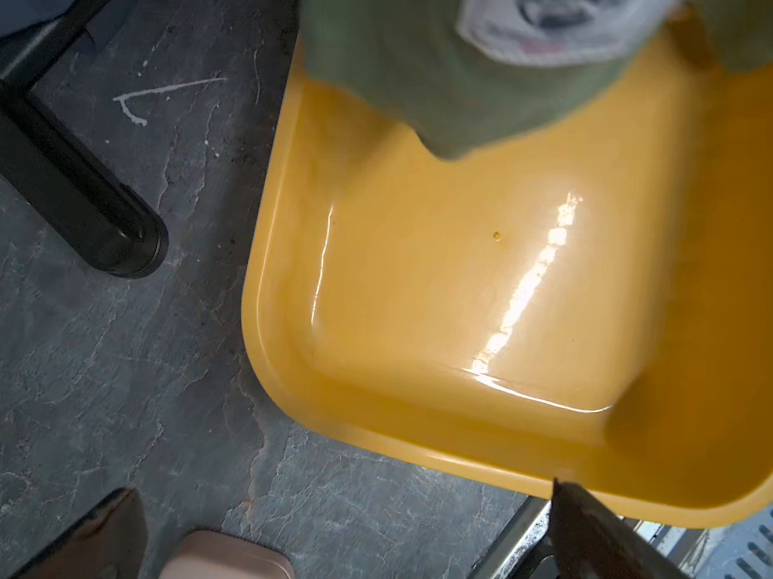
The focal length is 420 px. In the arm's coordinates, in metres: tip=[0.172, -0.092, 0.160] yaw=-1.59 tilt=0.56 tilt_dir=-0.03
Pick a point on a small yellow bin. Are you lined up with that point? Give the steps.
Small yellow bin: pixel (519, 316)
Spot straight below the gripper: (345, 429)
Offset right in the picture ≈ 0.102 m
Offset up in the picture ≈ 0.042 m
Picture right, in the arm's axes = (cos(yaw), sin(yaw)) = (cos(-1.59), sin(-1.59)) = (-0.019, -1.000)
Picture up, in the arm's axes = (-sin(yaw), cos(yaw)) = (1.000, -0.019)
Move = offset right × picture right + offset up × picture up = 0.102 × (-0.019, -1.000) + 0.042 × (1.000, -0.019) = (0.040, -0.103) m
New position = tip + move = (0.172, -0.092) + (0.040, -0.103) = (0.212, -0.195) m
Length of the move = √(0.040² + (-0.103)²) = 0.110 m
Lined up (within 0.02 m)? 0.110 ≥ 0.02, so no
